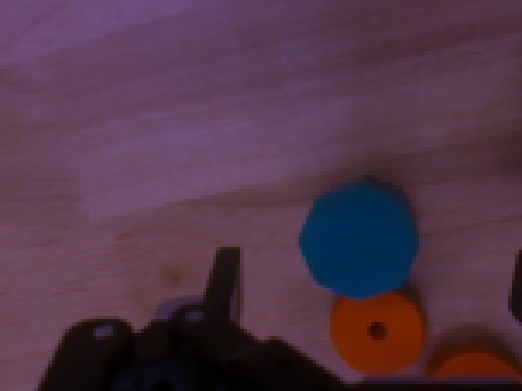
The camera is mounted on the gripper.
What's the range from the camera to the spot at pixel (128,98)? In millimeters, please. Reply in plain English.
Looks like 222 mm.
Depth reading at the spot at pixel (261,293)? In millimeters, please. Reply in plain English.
Somewhere near 215 mm.
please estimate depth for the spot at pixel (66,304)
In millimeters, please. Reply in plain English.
It's about 240 mm away.
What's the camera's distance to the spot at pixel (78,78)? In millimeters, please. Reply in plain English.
That's 227 mm.
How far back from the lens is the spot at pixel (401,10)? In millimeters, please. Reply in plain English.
The spot at pixel (401,10) sits about 190 mm away.
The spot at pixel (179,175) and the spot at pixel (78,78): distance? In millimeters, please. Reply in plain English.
I'd say 62 mm.
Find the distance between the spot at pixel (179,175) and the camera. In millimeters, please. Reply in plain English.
Estimated at 220 mm.
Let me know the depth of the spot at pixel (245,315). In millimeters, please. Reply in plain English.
Estimated at 218 mm.
